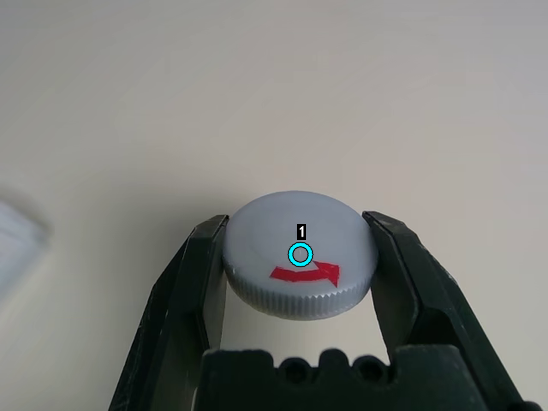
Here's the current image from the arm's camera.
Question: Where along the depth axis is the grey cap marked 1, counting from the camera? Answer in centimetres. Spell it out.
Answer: ten centimetres

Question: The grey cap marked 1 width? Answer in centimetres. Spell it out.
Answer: five centimetres

